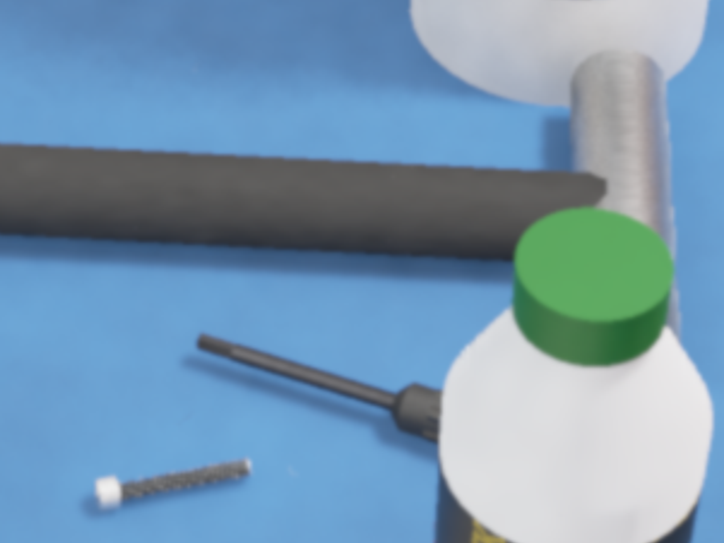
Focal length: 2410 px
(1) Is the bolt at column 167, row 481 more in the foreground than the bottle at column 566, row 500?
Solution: No
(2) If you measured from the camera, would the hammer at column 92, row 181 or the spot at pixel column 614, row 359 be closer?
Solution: The spot at pixel column 614, row 359 is the nearer one.
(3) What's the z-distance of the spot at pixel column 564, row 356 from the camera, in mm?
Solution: Approximately 456 mm.
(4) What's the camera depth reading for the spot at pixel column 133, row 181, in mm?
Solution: I'd estimate 633 mm.
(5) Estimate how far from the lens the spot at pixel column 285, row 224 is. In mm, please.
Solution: Approximately 633 mm.
